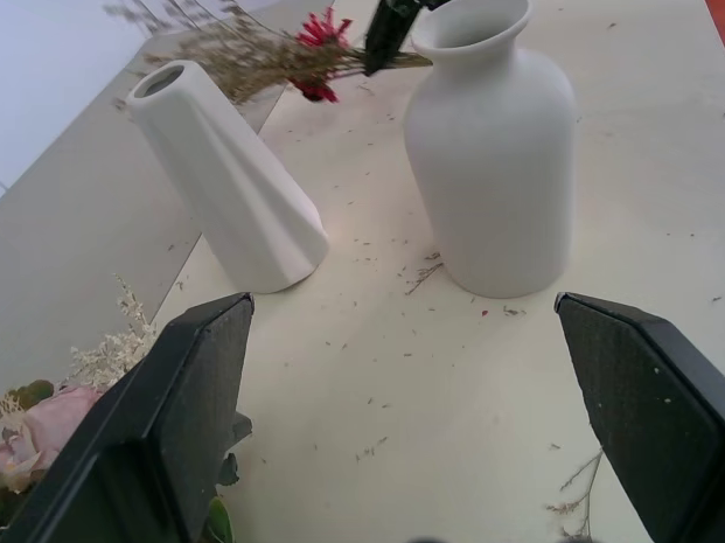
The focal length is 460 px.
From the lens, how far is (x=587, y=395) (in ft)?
0.305

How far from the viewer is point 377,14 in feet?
1.144

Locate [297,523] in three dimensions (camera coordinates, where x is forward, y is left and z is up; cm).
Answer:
(22.3, 3.2, -12.4)

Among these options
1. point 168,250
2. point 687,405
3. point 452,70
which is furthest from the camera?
point 168,250

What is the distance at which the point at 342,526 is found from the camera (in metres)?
0.215

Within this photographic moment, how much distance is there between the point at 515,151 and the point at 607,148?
0.501 ft

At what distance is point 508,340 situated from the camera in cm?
24.7

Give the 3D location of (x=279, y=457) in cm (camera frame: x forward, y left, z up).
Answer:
(24.8, 4.5, -10.1)

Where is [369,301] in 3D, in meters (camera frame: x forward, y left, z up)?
(0.296, -0.004, -0.020)

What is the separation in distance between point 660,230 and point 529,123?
0.402 ft

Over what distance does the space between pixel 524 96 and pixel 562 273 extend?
11.3cm

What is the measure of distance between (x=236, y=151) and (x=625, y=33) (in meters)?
0.339

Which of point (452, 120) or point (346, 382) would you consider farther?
point (346, 382)

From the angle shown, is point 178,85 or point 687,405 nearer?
point 687,405

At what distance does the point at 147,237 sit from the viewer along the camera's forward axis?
43.1cm

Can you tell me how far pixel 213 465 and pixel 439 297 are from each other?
0.216 m

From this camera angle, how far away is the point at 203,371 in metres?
0.074

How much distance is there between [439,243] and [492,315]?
1.99 inches

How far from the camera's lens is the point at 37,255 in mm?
484

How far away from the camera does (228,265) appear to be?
313 mm

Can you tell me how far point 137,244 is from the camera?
1.411ft

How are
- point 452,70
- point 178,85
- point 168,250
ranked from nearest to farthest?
point 452,70 < point 178,85 < point 168,250

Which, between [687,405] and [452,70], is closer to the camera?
[687,405]
